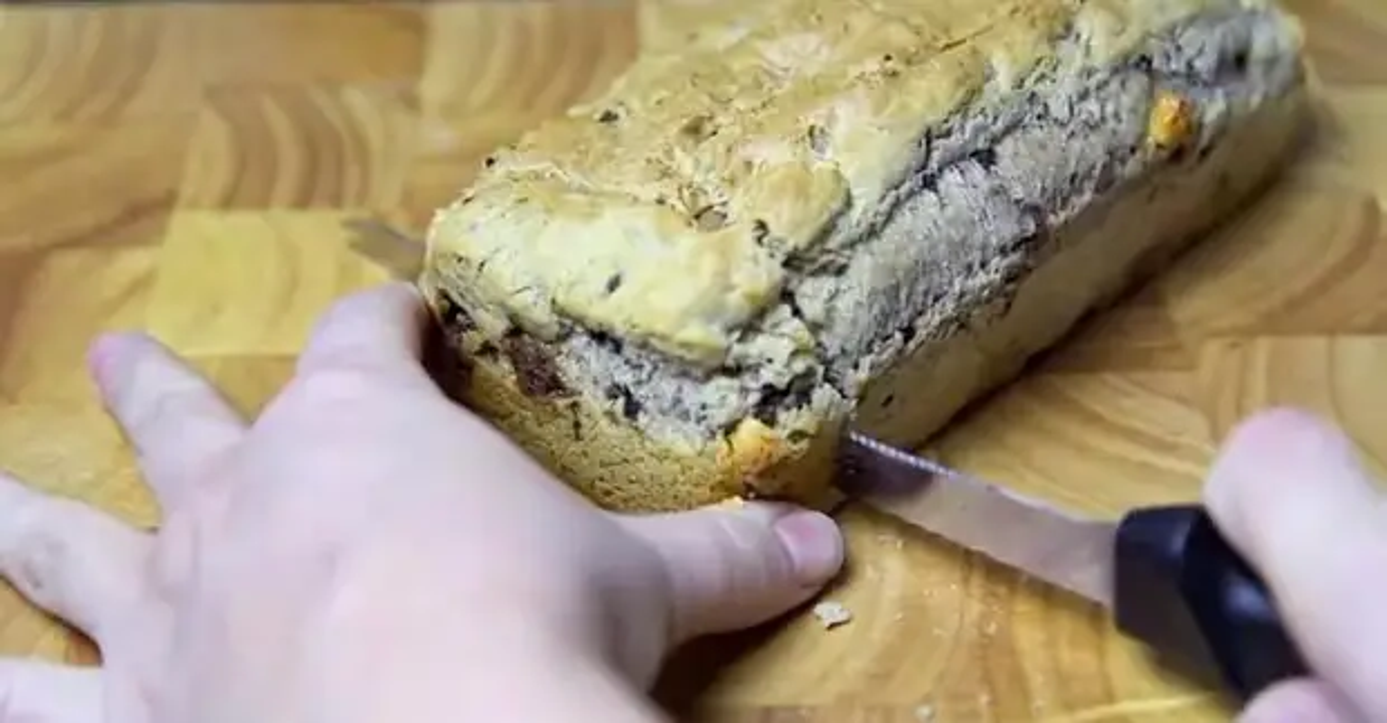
camera to the knife at (1052,542) distance pls
(in mm) Number only.
732

